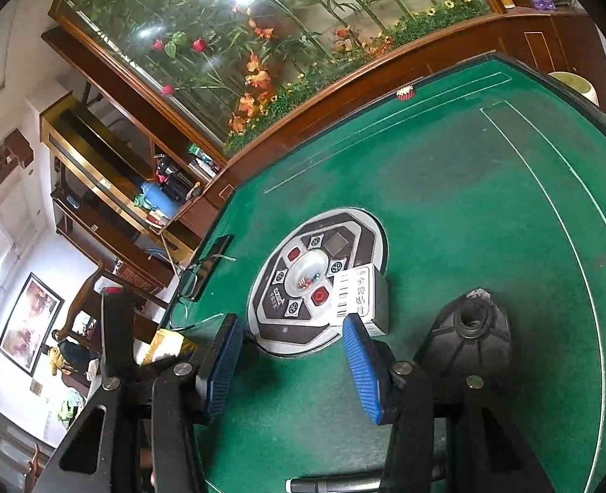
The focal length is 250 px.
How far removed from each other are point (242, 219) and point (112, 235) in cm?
361.0

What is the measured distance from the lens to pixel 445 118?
0.289 metres

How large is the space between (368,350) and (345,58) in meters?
1.249

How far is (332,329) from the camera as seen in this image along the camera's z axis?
21.4 cm

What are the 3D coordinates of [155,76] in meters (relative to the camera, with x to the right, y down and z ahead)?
(-0.885, -1.058, 1.100)

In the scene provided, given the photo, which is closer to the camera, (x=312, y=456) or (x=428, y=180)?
(x=312, y=456)

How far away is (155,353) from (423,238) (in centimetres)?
48.0

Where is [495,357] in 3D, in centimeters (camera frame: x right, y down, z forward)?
(10.7, 6.0, 9.9)

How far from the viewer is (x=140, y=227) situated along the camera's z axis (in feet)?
6.986

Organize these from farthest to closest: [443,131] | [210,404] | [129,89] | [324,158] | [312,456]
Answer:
1. [129,89]
2. [324,158]
3. [443,131]
4. [312,456]
5. [210,404]

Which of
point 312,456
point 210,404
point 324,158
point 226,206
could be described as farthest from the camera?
point 226,206

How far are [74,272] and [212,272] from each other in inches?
189.22

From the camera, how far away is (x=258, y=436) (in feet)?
0.591

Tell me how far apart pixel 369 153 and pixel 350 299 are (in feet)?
0.890

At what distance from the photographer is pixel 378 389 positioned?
6.6 centimetres

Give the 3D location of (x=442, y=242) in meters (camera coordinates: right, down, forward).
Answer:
(0.119, -0.004, 0.192)

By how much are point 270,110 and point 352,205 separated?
1.131 metres

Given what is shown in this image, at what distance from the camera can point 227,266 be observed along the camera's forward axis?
0.453 m

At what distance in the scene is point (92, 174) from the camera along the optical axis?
5.373 feet

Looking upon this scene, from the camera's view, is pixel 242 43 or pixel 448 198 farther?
pixel 242 43

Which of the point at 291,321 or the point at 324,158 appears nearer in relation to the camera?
the point at 291,321

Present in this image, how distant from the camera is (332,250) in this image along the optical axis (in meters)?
0.281

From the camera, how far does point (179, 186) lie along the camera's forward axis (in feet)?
5.390
